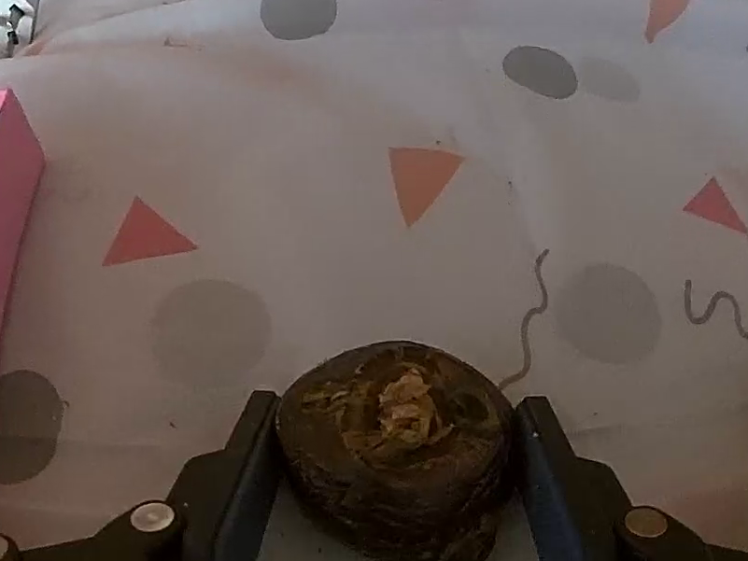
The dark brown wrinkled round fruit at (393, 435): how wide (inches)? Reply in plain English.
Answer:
Width-wise, the dark brown wrinkled round fruit at (393, 435) comes in at 1.8 in.
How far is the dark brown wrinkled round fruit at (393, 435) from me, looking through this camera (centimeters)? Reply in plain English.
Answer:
From the lens, the dark brown wrinkled round fruit at (393, 435) is about 9.7 cm away.
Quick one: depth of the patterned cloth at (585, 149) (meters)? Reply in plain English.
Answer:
From the lens, the patterned cloth at (585, 149) is about 0.187 m away.
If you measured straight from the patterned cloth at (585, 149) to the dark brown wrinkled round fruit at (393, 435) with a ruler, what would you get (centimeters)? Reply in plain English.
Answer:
As the crow flies, the patterned cloth at (585, 149) to the dark brown wrinkled round fruit at (393, 435) is 13.0 cm.
